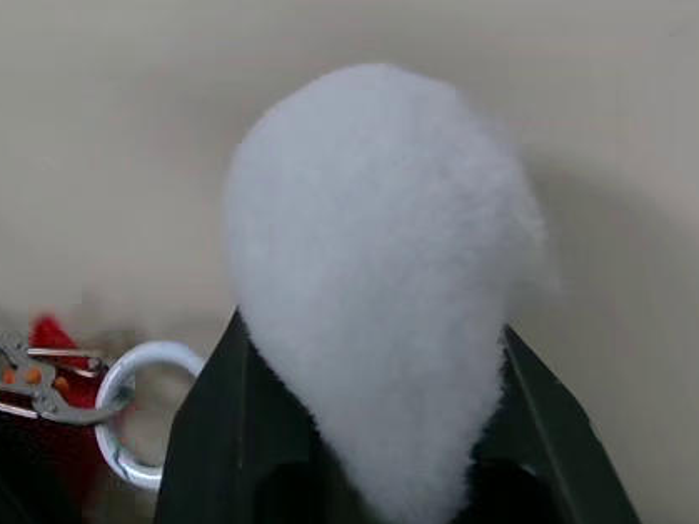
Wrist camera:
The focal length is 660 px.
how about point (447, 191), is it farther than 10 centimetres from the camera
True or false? false
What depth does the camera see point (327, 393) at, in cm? 6.4
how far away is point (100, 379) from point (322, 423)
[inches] 2.4
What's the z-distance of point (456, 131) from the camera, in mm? 74
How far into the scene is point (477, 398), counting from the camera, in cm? 6.4
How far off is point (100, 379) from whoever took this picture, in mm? 109
